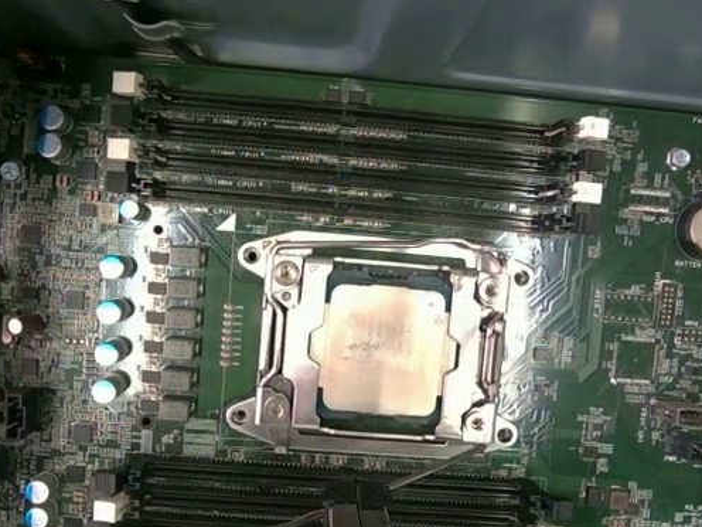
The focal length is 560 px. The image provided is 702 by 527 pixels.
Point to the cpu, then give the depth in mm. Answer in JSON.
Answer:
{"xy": [382, 346], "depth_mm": 190}

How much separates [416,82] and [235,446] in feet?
0.467

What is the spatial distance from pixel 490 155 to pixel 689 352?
104mm

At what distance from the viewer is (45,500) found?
18.2 cm

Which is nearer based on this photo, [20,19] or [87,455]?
[20,19]

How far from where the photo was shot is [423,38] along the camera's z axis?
0.165 meters

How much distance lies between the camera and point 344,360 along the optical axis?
0.620ft

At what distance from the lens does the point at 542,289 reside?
0.203m

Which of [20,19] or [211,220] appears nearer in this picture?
[20,19]

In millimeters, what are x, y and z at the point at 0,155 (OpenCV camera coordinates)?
(-120, -37, 185)

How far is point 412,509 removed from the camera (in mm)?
196

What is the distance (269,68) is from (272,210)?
0.049 m

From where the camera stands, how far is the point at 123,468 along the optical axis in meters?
0.177

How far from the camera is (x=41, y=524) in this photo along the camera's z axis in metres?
0.181

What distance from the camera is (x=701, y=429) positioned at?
8.18 inches

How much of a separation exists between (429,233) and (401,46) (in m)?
0.062

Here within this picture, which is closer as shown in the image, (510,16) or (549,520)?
(510,16)

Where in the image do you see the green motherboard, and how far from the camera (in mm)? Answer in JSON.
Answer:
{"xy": [661, 410], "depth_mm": 207}

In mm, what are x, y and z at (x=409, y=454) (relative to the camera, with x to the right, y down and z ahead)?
(21, 68, 198)
